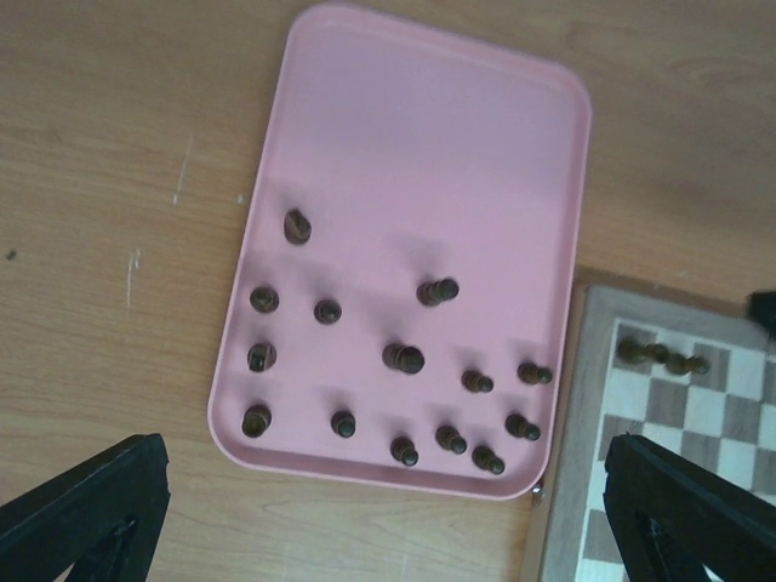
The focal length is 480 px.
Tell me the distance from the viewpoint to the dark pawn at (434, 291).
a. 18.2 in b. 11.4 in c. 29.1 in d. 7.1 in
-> b.
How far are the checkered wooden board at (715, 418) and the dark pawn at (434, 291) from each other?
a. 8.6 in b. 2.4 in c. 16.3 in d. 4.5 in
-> a.
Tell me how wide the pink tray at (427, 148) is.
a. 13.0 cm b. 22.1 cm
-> b.
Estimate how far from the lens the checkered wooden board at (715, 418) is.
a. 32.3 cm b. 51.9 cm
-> a.
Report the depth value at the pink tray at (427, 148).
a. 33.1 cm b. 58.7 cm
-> a.
